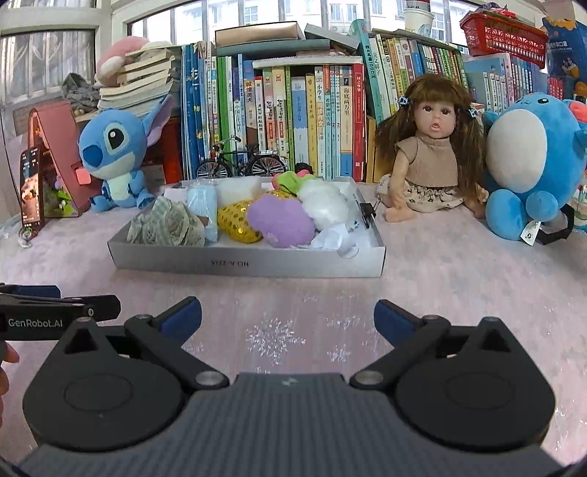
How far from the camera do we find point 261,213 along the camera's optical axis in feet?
0.962

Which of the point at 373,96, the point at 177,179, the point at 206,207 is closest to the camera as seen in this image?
the point at 206,207

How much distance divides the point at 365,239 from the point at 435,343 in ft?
0.767

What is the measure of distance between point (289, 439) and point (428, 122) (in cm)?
42.2

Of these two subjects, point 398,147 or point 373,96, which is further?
point 373,96

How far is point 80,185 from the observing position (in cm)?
44.0

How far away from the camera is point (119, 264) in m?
0.272

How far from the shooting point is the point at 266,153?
1.585ft

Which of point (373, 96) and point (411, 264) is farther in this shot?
point (373, 96)

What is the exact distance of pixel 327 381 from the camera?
6.0 cm

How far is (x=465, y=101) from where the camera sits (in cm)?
31.5

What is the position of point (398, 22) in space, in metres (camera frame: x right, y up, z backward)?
(0.301, 0.595, -0.547)

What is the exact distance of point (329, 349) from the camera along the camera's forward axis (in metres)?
0.191

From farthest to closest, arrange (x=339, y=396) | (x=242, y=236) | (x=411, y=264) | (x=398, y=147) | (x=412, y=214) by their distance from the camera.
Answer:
(x=398, y=147)
(x=412, y=214)
(x=242, y=236)
(x=411, y=264)
(x=339, y=396)

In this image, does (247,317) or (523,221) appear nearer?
(247,317)

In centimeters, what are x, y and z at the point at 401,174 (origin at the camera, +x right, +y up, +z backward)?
(17.0, 9.4, -38.9)

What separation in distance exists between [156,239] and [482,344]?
11.04 inches

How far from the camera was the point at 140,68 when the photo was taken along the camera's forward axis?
444 millimetres

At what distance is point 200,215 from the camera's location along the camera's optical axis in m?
0.326

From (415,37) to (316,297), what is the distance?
0.527 metres

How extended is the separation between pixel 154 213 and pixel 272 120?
32.8 centimetres

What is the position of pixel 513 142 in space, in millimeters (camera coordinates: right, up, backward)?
(318, 133, -277)

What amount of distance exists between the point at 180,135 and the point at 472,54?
688 millimetres
